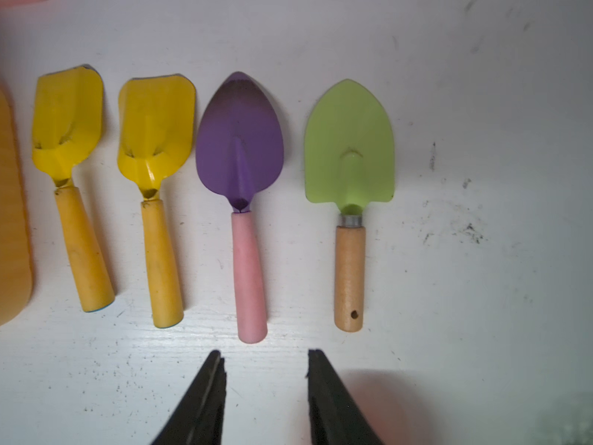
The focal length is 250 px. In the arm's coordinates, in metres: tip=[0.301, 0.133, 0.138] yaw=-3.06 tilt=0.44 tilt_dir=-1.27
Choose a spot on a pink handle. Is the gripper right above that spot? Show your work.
Pink handle: at (250, 278)
Going straight down, the gripper lands at: (279, 275)
Error right in the picture ≈ -0.022 m
Error up in the picture ≈ 0.004 m
Picture right, in the arm's axes = (cos(yaw), sin(yaw)) = (cos(-3.06), sin(-3.06)) = (-0.997, -0.082)
Picture up, in the arm's axes = (-sin(yaw), cos(yaw)) = (0.082, -0.997)
Move = error right × picture right + error up × picture up = -0.022 × (-0.997, -0.082) + 0.004 × (0.082, -0.997) = (0.022, -0.002) m
Target = tip + move = (0.301, 0.133) + (0.022, -0.002) = (0.323, 0.131) m
Distance to move = √(0.022² + (-0.002)²) = 0.022 m
Lined up (within 0.02 m)? 0.022 ≥ 0.02, so no
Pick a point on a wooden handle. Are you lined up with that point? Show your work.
Wooden handle: at (350, 276)
Going straight down, the gripper lands at: (279, 275)
Error right in the picture ≈ 0.057 m
Error up in the picture ≈ 0.006 m
Picture right, in the arm's axes = (cos(yaw), sin(yaw)) = (cos(-3.06), sin(-3.06)) = (-0.997, -0.082)
Picture up, in the arm's axes = (-sin(yaw), cos(yaw)) = (0.082, -0.997)
Move = error right × picture right + error up × picture up = 0.057 × (-0.997, -0.082) + 0.006 × (0.082, -0.997) = (-0.056, -0.011) m
Target = tip + move = (0.301, 0.133) + (-0.056, -0.011) = (0.245, 0.122) m
Distance to move = √((-0.056)² + (-0.011)²) = 0.057 m
Lined up (within 0.02 m)? 0.057 ≥ 0.02, so no
